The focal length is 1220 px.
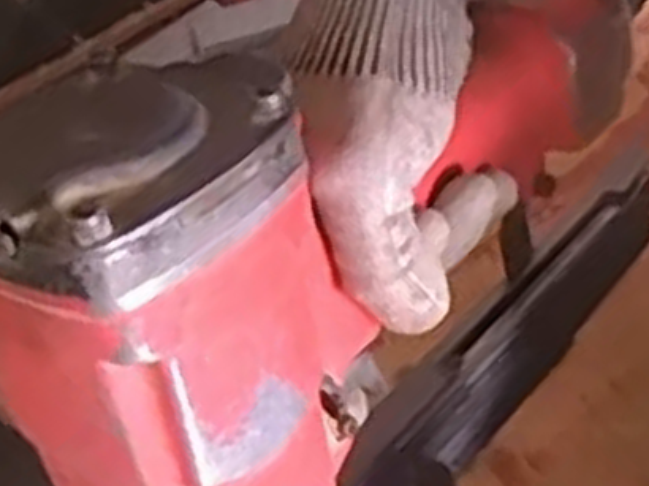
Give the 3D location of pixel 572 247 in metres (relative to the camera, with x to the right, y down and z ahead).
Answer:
(0.109, 0.002, 0.529)

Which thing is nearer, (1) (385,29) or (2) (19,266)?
(2) (19,266)

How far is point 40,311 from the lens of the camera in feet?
0.898

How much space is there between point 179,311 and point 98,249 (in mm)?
28

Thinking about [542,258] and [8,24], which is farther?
[8,24]

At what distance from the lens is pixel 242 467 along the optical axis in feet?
1.021

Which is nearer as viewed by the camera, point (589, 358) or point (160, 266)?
point (160, 266)

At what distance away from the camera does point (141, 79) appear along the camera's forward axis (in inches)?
12.68

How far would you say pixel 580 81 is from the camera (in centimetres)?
42.4

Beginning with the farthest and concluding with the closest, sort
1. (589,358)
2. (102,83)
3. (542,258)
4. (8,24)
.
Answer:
1. (8,24)
2. (589,358)
3. (542,258)
4. (102,83)

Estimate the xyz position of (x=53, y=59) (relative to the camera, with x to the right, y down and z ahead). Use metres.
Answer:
(-0.151, -0.102, 0.702)

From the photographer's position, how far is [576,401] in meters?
0.573

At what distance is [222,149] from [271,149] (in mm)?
12

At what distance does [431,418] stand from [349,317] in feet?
0.315

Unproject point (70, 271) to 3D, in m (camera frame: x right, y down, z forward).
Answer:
(-0.053, 0.006, 0.259)

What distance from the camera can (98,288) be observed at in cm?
26.1

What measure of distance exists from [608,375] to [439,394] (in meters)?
0.156

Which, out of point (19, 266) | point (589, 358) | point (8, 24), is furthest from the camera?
point (8, 24)

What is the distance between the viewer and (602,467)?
55.5 centimetres

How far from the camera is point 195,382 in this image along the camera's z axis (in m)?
0.288

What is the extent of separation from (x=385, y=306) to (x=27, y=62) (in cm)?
40.6

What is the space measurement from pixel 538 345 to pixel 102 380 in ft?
0.887

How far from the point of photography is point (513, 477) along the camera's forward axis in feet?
1.815
